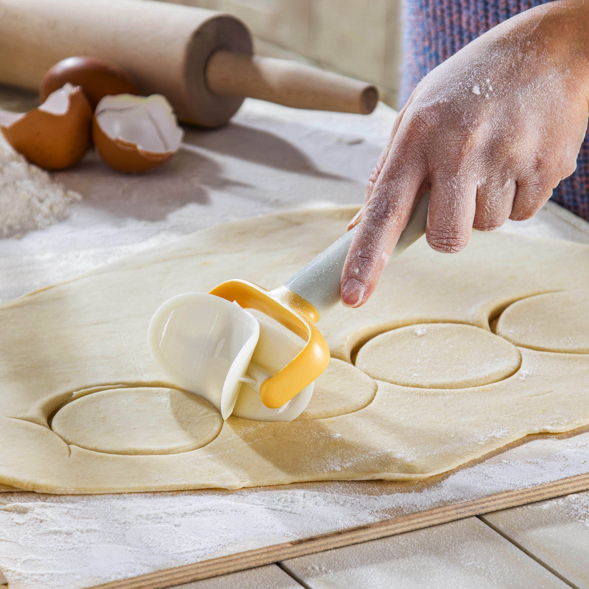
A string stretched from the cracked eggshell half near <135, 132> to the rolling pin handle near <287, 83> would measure one hundred ten millimetres.
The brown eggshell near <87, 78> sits six hundred eight millimetres from the camera.
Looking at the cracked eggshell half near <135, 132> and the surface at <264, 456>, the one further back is the cracked eggshell half near <135, 132>.
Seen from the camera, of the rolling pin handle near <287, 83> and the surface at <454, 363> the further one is the rolling pin handle near <287, 83>.
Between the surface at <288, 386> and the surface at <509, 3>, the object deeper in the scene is the surface at <509, 3>.
